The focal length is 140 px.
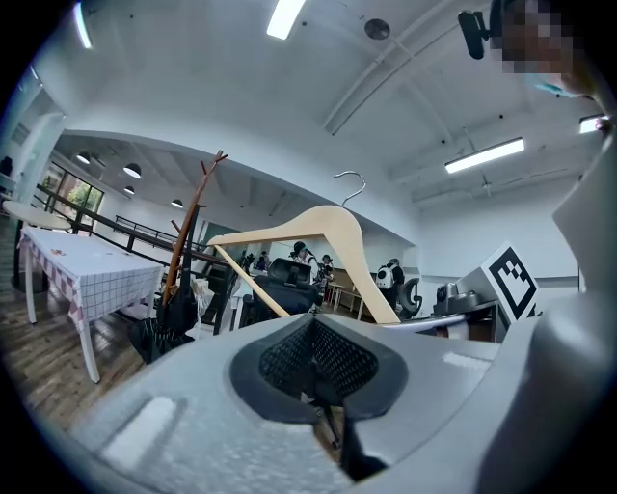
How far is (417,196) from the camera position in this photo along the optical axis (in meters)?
2.814

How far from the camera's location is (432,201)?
262.3cm

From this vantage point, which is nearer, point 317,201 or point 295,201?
point 317,201

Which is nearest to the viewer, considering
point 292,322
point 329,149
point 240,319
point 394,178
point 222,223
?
point 292,322

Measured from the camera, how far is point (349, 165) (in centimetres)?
225.3

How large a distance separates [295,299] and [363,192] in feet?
6.851

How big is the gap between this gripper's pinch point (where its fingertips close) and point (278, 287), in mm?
952

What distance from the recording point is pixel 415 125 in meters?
1.537

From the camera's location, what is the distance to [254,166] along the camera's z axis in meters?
1.615

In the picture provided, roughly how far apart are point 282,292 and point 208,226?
6.423 m

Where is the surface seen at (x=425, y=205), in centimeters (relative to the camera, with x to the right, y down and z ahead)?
(280.0, -91.5, 287.5)

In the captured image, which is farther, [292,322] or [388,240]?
[388,240]

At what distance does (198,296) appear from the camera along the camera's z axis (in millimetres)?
707

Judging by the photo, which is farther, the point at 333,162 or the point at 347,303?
the point at 347,303

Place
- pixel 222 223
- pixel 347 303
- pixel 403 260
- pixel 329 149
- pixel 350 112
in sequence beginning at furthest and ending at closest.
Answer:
pixel 222 223 > pixel 347 303 > pixel 403 260 > pixel 329 149 > pixel 350 112

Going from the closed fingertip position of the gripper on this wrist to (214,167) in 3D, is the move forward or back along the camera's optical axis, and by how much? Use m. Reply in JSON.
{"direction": "forward", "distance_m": 0.655}

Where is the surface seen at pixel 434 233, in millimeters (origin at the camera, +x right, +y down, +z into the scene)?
(2811, -228, 2659)

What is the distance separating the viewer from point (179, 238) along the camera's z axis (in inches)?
25.74

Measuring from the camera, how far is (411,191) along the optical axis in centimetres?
285.7

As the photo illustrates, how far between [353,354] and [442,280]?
3.646 meters

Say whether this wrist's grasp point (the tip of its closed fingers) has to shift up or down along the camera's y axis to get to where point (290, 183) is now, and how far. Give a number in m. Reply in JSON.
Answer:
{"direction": "up", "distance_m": 0.842}

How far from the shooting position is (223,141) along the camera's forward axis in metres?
1.479

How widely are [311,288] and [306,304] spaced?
128 millimetres

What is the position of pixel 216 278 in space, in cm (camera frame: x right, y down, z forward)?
(-102.9, 38.3, 144.6)

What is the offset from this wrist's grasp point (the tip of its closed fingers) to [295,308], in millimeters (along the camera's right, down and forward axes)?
(-105, 423, 914)

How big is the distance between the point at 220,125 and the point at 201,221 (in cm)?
555.3

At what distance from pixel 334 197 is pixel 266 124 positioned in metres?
1.489
